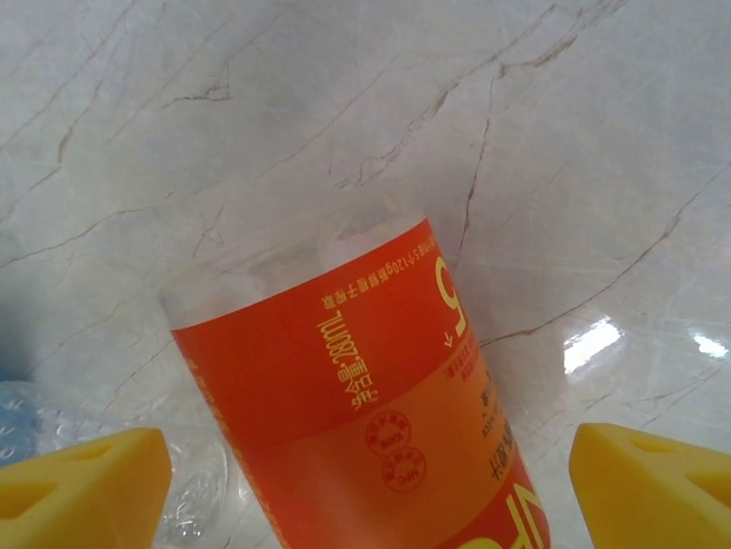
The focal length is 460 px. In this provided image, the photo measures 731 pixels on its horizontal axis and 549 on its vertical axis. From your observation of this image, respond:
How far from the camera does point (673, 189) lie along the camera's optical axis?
0.120 m

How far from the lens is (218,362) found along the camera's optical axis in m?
0.081

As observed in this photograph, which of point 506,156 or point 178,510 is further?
point 178,510

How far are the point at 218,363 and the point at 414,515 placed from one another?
0.043 m

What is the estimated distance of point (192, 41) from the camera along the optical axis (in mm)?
129

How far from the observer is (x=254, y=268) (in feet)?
0.447

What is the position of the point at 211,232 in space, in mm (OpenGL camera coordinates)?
(-46, 12, -136)

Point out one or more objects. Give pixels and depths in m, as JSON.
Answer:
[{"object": "orange-label bottle", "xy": [356, 391], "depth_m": 0.077}, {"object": "marble table", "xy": [225, 108], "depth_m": 0.131}]

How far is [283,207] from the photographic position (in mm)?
133

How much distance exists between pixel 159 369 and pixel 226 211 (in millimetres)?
55

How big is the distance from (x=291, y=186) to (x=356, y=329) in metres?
0.067

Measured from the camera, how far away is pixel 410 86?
0.406ft

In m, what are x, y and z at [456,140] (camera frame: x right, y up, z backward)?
(0.024, 0.036, -0.124)

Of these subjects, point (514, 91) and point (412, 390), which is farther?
point (514, 91)

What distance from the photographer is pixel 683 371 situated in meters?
0.126

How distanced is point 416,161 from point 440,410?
0.070m

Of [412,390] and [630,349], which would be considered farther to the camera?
[630,349]

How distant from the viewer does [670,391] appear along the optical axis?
127 millimetres
